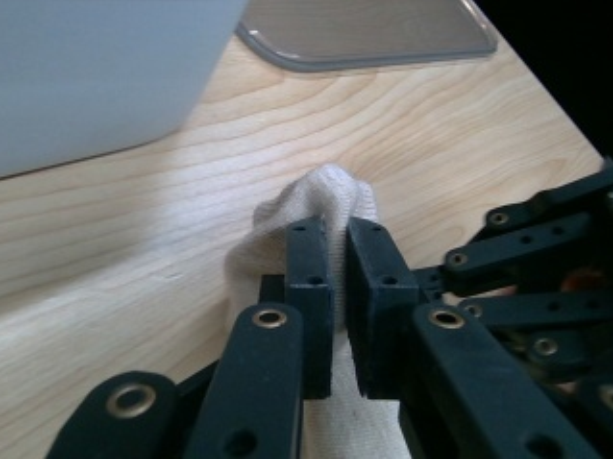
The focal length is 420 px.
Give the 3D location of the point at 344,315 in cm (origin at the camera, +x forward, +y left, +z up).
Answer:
(9.5, -0.9, -2.0)

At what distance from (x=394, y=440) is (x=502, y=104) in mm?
347

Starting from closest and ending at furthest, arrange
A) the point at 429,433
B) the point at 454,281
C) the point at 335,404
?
the point at 429,433 → the point at 335,404 → the point at 454,281

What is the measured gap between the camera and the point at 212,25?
12.7cm

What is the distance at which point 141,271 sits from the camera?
0.464 feet

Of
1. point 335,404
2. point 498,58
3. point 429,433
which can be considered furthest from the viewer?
point 498,58

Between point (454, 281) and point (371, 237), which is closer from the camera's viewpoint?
point (371, 237)

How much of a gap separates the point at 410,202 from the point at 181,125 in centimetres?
12.8

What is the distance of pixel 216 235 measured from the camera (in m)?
0.16

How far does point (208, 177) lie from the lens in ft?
0.57

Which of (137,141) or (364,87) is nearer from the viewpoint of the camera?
(137,141)

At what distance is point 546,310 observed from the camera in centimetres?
12.3

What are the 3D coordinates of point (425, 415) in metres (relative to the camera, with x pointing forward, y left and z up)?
(0.067, -0.019, -0.030)

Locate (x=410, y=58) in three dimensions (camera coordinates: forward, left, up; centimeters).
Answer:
(31.2, -7.7, 12.7)

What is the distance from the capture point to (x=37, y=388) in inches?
4.41

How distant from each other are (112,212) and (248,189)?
0.189ft

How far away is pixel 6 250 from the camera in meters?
0.12

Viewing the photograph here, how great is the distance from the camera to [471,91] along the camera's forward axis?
34.5 centimetres

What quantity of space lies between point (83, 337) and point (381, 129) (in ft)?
0.64

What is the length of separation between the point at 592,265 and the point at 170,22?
0.15m

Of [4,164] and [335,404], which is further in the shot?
[4,164]

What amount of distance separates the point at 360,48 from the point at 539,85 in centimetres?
25.4

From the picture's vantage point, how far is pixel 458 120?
0.31 meters
